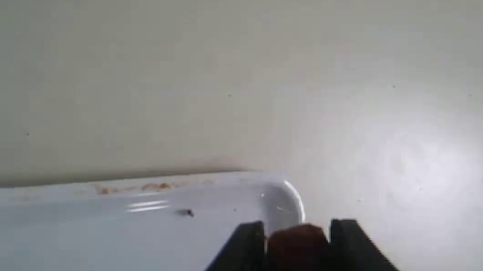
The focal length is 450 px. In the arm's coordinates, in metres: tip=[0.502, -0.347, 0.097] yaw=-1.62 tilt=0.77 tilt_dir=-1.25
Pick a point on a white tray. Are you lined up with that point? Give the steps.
White tray: at (87, 248)
Spot straight below the gripper: (296, 254)
Gap right in the picture ~ -0.018 m
Gap up in the picture ~ -0.023 m
Picture right, in the arm's axes = (cos(yaw), sin(yaw)) = (cos(-1.62), sin(-1.62)) = (-0.049, -0.999)
Picture up, in the arm's axes = (-sin(yaw), cos(yaw)) = (0.999, -0.049)
Move = gap right * picture right + gap up * picture up = -0.018 * (-0.049, -0.999) + (-0.023) * (0.999, -0.049) = (-0.022, 0.019) m
Target = tip + move = (0.502, -0.347) + (-0.022, 0.019) = (0.480, -0.328) m
Distance to move = sqrt((-0.022)**2 + 0.019**2) = 0.029 m
Lined up (within 0.02 m)? 0.029 >= 0.02, so no
